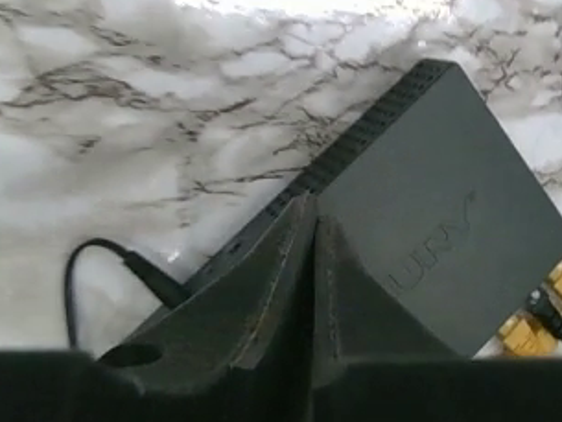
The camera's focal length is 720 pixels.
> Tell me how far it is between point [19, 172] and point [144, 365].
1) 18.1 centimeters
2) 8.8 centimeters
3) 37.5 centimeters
1) 18.1 centimeters
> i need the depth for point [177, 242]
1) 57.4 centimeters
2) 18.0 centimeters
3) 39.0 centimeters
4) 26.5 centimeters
4) 26.5 centimeters
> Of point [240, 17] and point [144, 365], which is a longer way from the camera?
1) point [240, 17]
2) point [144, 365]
1) point [240, 17]
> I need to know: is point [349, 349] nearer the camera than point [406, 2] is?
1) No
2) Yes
2) Yes
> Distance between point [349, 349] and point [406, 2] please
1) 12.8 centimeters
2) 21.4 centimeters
2) 21.4 centimeters
